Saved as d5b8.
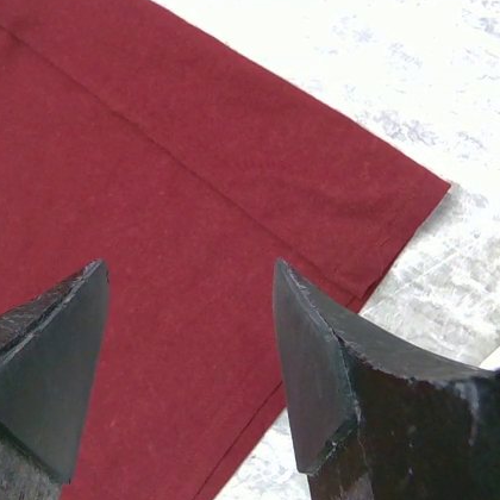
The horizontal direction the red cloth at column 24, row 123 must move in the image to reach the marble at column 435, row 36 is right.
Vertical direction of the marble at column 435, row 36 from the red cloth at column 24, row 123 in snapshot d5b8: up
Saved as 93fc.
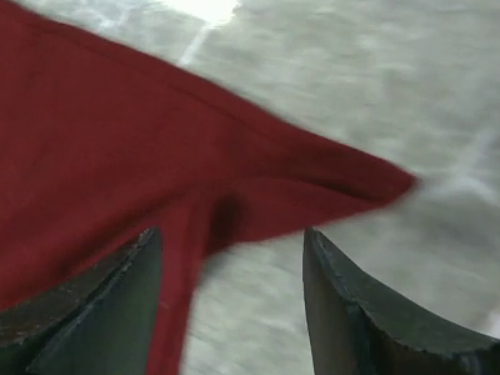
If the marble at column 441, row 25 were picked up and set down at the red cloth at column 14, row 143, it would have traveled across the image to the left.
